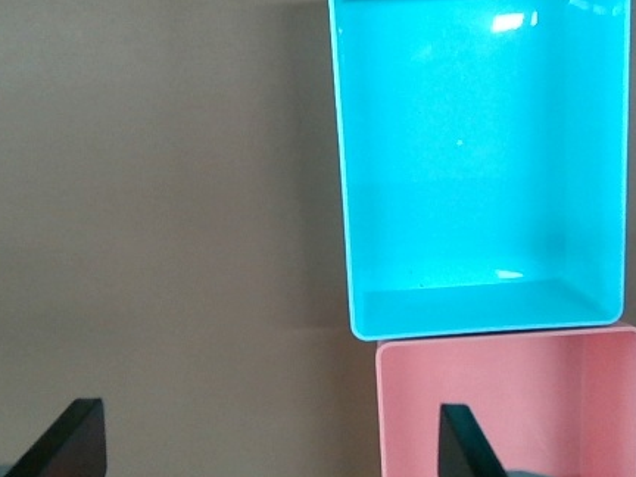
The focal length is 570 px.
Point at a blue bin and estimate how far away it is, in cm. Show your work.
Location: (482, 59)
Edge pixels: (340, 150), (625, 131)
Size in pixels = √((625 − 340)² + (150 − 131)²) = 286 px
True size ≈ 25.7 cm
Distance = focal length × true size ÷ size in pixels = 570 × 25.7 ÷ 286 = 51.2 cm
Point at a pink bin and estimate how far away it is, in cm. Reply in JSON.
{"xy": [554, 398], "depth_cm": 60.9}
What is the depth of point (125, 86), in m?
0.575
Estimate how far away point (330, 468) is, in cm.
63.2
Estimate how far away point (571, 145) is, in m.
0.560
